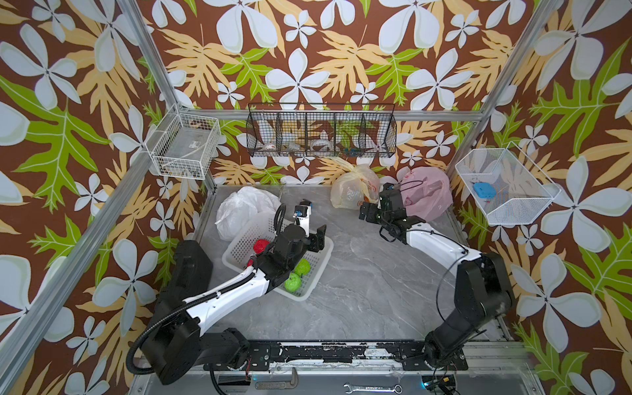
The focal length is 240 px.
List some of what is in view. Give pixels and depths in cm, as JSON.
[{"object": "black base rail", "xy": [404, 355], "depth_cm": 75.2}]
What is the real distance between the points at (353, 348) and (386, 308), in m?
0.178
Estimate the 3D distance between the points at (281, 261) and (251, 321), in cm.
35.3
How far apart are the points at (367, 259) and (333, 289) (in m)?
0.188
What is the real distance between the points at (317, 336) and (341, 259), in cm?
29.7
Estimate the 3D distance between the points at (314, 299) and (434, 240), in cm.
48.1
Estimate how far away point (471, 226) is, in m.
1.041
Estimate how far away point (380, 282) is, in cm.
91.9
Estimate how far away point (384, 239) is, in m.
0.766
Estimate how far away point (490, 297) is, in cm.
48.1
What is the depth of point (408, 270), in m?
0.939
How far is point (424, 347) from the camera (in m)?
0.686
